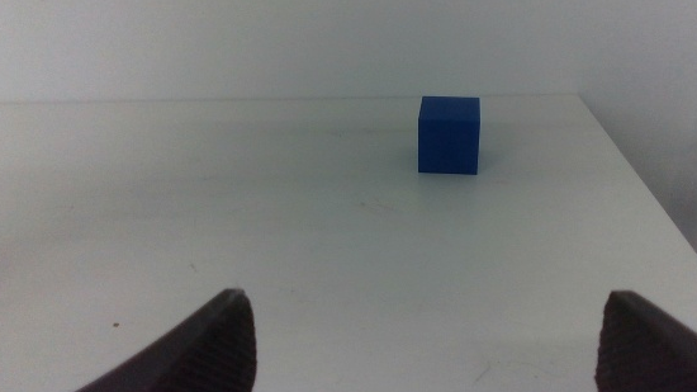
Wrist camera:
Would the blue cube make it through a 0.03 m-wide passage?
no

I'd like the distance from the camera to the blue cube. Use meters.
0.468 m

